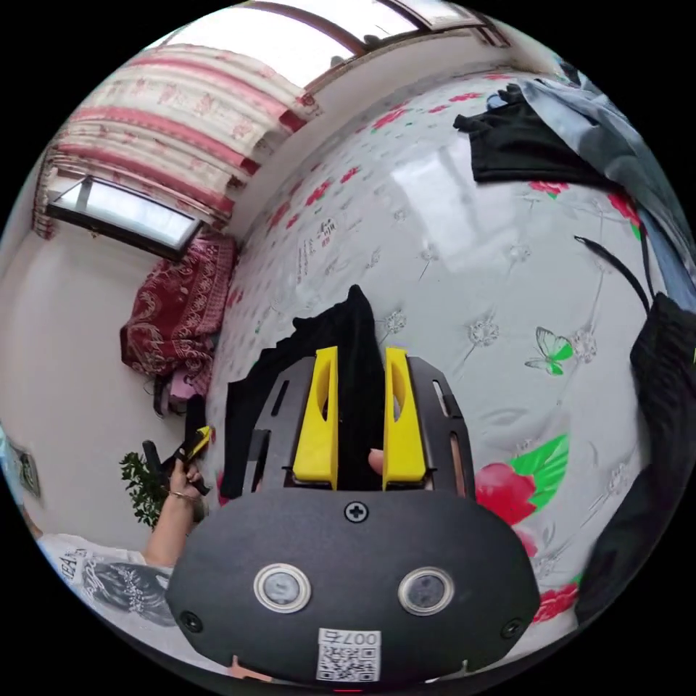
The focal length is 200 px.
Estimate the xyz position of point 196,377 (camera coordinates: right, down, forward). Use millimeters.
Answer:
(-997, 143, 1097)

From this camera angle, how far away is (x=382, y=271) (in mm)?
364

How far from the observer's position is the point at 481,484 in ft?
0.568

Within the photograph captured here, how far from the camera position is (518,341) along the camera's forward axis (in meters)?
0.189

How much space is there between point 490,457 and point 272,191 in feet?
6.267

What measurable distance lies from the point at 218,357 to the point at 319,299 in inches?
36.78

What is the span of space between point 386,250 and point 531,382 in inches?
13.25

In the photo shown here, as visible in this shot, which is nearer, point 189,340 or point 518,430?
point 518,430

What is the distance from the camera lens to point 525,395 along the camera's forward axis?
6.72 inches

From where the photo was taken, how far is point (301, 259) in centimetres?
62.2

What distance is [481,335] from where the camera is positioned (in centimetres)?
22.2

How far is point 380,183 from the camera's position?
1.486ft

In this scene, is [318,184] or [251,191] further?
[251,191]

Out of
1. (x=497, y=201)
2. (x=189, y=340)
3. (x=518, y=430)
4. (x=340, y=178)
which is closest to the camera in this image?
(x=518, y=430)

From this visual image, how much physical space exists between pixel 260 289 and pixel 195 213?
122.4cm

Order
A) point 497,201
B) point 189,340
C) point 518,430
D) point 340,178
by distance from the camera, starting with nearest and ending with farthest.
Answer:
1. point 518,430
2. point 497,201
3. point 340,178
4. point 189,340

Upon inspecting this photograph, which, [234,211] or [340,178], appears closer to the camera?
[340,178]

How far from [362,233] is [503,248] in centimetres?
32.4

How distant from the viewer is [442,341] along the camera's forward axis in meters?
0.257

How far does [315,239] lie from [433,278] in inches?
18.46

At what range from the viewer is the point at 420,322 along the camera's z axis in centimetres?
28.7

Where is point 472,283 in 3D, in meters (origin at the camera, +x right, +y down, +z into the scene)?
(0.170, -0.099, 0.243)

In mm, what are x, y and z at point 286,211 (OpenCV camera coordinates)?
(-374, -839, 984)
